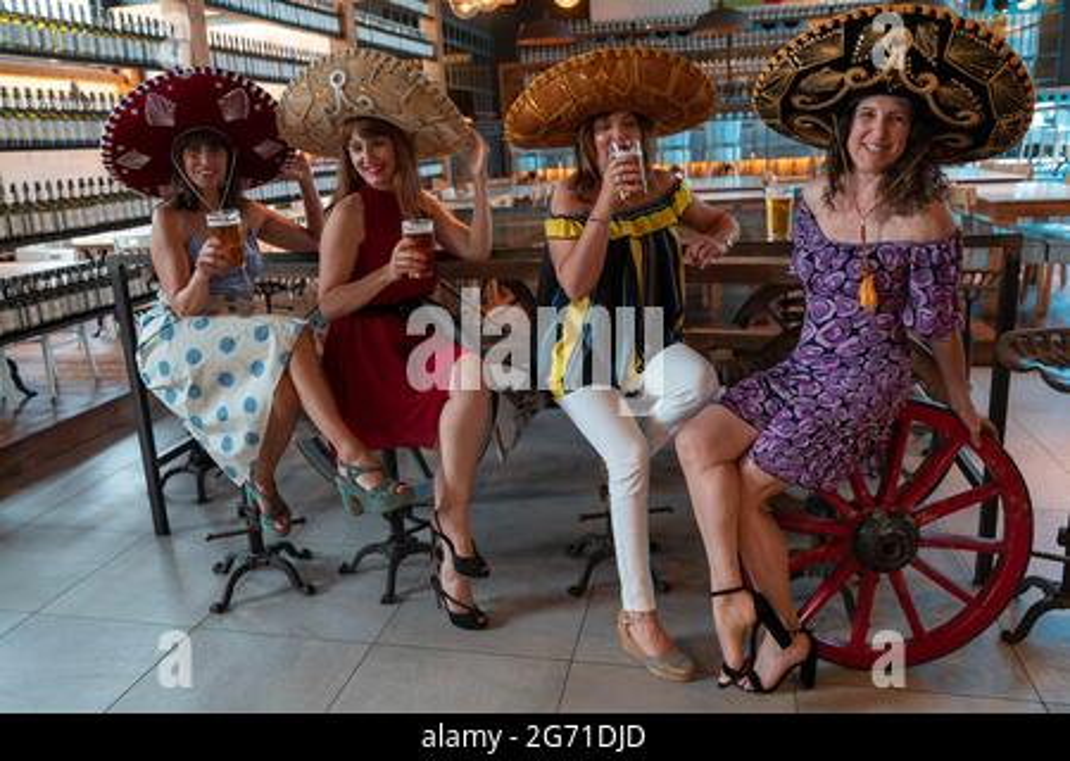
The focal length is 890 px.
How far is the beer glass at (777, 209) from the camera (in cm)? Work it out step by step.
Edge pixels: (778, 183), (778, 241)
Physical span ≈ 16.9 cm
Span in pixels = 241 − 183 = 58 px
Distance = focal length × physical span / span in pixels = 890 × 16.9 / 58 = 259.3 cm
